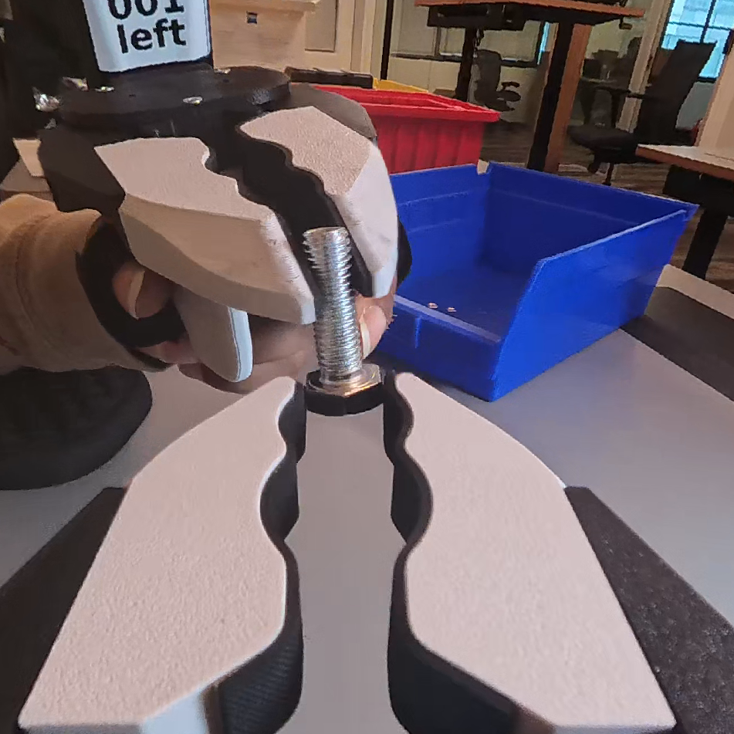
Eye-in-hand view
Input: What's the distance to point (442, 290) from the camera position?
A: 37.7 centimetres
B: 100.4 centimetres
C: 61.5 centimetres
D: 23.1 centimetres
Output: C
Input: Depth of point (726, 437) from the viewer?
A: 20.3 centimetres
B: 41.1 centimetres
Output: B
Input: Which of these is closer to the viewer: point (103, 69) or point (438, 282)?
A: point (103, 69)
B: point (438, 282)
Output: A
